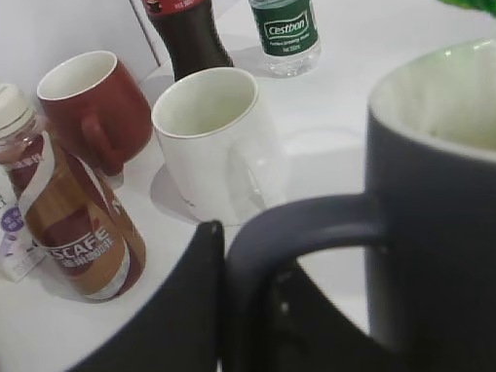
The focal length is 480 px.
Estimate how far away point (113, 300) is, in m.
0.34
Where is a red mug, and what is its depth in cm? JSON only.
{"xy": [93, 108], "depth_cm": 41.5}
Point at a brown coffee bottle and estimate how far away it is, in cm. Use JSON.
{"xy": [64, 204], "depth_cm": 29.1}
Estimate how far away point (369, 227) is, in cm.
8.8
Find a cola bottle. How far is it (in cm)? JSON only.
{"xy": [175, 0], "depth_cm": 41.4}
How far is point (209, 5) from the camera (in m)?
0.44
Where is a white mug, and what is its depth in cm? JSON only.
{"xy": [214, 140], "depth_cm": 31.7}
